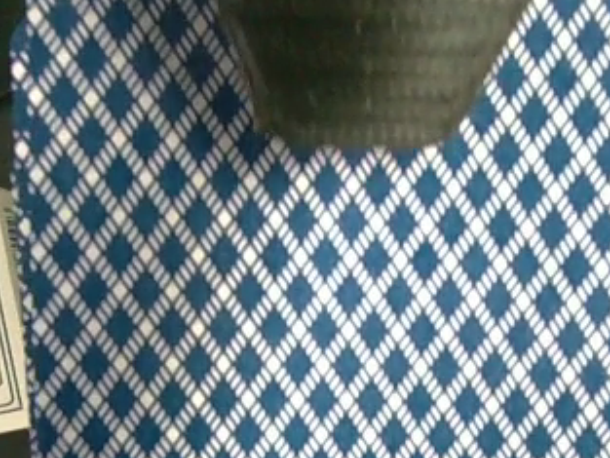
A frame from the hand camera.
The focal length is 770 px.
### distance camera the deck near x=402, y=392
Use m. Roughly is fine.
0.06 m

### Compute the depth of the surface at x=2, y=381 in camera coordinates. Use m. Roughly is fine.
0.21 m

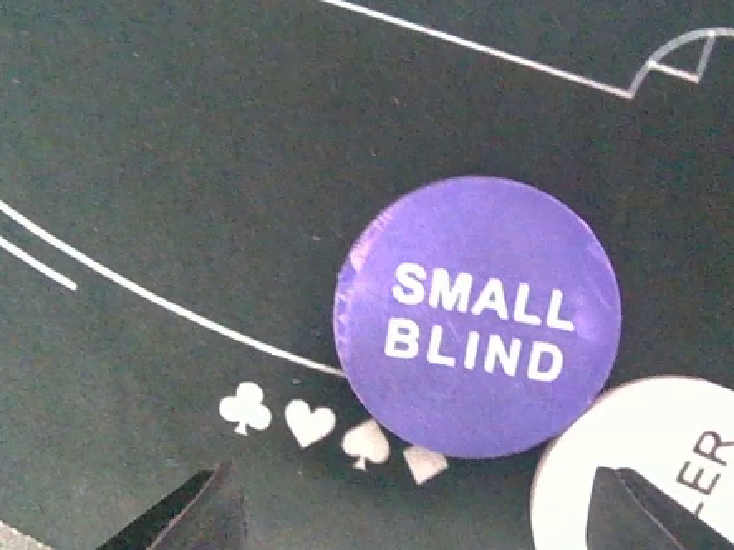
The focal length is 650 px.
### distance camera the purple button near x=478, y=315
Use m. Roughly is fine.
0.10 m

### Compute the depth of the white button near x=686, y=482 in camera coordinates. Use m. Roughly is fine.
0.11 m

